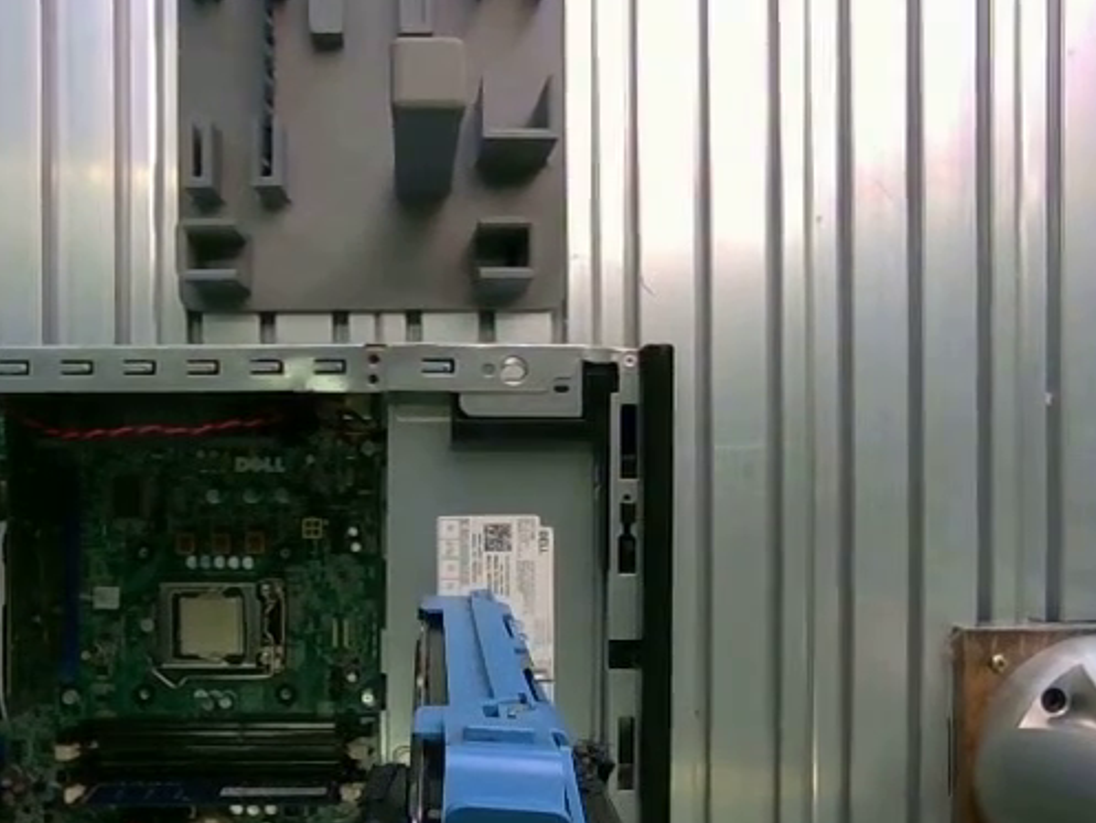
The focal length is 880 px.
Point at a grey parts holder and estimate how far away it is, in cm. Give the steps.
Location: (360, 182)
Edges: (179, 114), (563, 114)
Apparent size = 563 - 179 = 384 px
True size ~ 20.2 cm
Depth = focal length * true size / apparent size = 880 * 20.2 / 384 = 46.3 cm
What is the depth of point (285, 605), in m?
0.456
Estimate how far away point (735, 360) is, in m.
0.478
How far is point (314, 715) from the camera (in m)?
0.457
